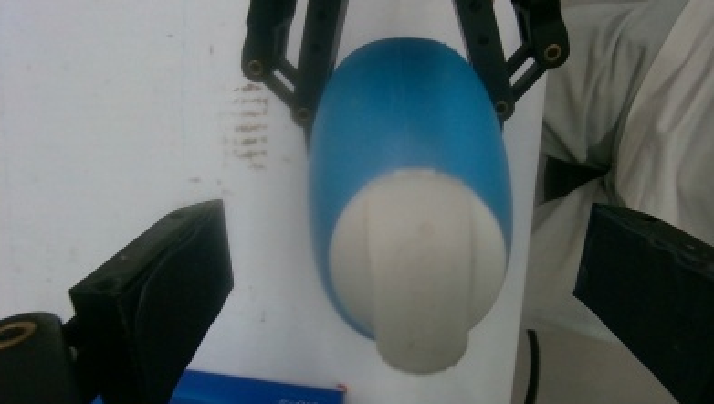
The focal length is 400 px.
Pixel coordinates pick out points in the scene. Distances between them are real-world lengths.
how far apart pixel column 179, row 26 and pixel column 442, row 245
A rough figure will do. ~36 centimetres
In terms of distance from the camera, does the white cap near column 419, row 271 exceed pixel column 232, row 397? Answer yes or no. no
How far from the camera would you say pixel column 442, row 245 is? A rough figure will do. ~7 centimetres
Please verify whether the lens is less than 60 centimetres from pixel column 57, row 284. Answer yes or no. yes
